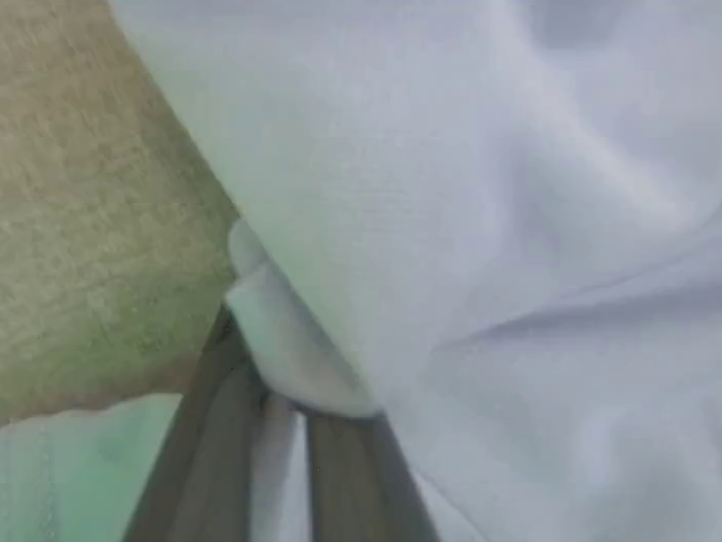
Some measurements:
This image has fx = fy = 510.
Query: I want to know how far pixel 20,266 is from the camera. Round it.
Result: Maybe 3 in.
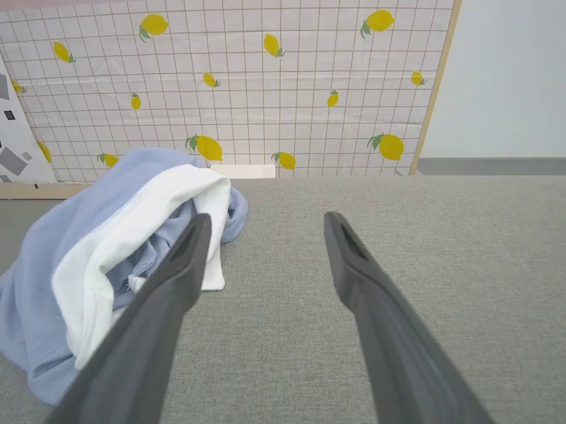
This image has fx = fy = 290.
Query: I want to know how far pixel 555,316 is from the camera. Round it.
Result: Maybe 10 in.
